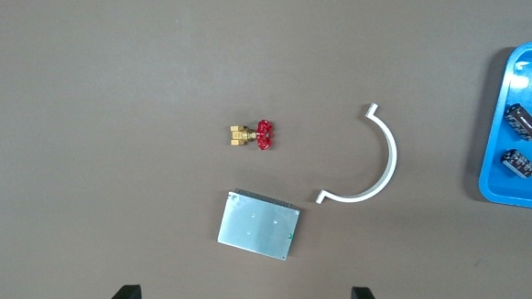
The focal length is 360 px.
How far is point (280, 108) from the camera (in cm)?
63.3
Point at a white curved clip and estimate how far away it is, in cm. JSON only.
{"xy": [392, 152], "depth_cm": 60.9}
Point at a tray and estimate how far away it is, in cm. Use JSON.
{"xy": [531, 77], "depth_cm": 58.6}
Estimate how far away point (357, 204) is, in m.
0.650
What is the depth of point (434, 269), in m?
0.659
